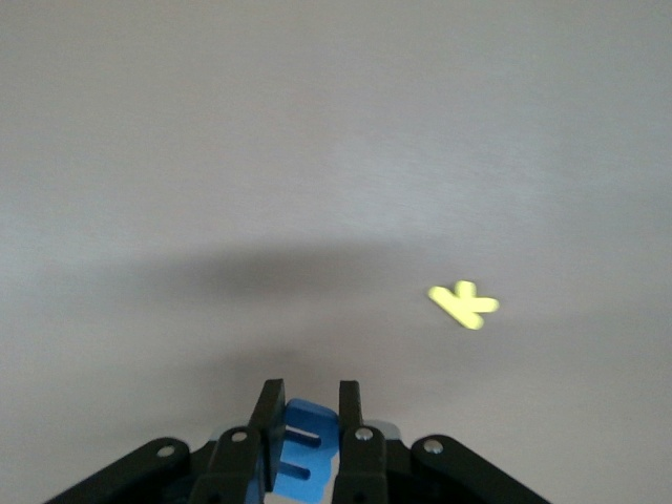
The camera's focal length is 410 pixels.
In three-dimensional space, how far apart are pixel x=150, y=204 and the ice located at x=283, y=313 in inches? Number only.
Not in frame.
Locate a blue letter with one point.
x=306, y=440
